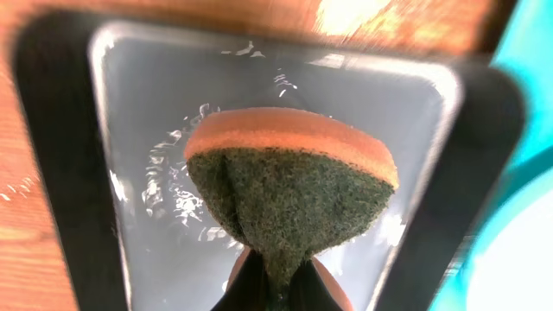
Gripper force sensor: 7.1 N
Query: I need to know if the sponge at pixel (289, 187) is closer than 0.03 metres to the camera.
Result: no
Query: Now determine: point (346, 162) or point (450, 231), which is farther from the camera?
Result: point (450, 231)
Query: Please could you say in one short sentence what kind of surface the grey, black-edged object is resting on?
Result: It is resting on a brown wooden surface.
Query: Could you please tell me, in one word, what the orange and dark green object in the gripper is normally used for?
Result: Cleaning
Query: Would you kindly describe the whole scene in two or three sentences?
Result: A dark gripper is holding a sponge with an orange layer and a dark green layer over a grey, black-edged tray-like object. There are whitish marks on the grey surface, and a brown wooden surface shows around it. On the right are a bright turquoise area and part of a blurry white rounded object.
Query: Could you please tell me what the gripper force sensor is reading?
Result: 7.1 N
Query: Point (91, 239) or point (261, 278): which one is farther away from the camera?
Result: point (91, 239)
Query: Checking: how far is point (450, 231) from the sponge at pixel (289, 187)? Use metres. Leave out the unit.
Result: 0.107
